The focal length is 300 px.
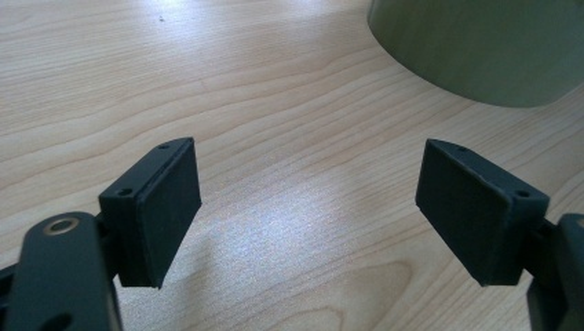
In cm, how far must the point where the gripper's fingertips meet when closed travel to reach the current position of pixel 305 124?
5.9

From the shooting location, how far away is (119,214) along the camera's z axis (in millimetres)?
68

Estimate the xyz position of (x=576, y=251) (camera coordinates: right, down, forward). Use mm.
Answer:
(56, 17, 58)

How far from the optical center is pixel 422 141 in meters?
0.17

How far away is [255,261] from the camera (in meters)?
0.12

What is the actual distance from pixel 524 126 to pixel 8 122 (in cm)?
28.5

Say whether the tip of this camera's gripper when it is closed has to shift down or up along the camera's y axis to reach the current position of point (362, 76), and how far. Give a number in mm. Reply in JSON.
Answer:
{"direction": "up", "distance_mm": 53}

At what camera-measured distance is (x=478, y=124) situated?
182mm

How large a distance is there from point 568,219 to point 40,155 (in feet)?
0.62

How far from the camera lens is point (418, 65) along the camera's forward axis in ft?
0.65

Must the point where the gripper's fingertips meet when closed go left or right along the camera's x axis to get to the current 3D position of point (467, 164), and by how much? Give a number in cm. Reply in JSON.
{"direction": "right", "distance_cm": 4.5}

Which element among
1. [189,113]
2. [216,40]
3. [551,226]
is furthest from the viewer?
[216,40]

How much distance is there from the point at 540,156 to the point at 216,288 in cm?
19.1

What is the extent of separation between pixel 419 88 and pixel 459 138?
0.04m

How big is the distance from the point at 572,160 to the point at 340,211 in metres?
0.15

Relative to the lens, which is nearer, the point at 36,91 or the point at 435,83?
the point at 36,91

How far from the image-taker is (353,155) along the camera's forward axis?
15.6 centimetres

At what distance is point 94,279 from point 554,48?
0.22 metres

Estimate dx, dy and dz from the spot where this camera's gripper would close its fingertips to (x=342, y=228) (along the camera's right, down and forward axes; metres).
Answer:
(0.018, 0.032, 0.025)

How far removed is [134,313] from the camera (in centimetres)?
10.4

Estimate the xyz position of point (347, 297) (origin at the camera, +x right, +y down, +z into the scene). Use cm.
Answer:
(2.2, 5.1, 11.6)

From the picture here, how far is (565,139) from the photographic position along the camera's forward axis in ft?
0.60

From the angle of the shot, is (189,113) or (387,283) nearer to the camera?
(387,283)

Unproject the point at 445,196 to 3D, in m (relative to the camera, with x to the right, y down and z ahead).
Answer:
(0.047, 0.010, 0.092)

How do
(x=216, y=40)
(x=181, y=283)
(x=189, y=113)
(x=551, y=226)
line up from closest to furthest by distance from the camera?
(x=551, y=226) → (x=181, y=283) → (x=189, y=113) → (x=216, y=40)

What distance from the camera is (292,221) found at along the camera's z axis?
0.13 m

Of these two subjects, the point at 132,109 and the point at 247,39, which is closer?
the point at 132,109
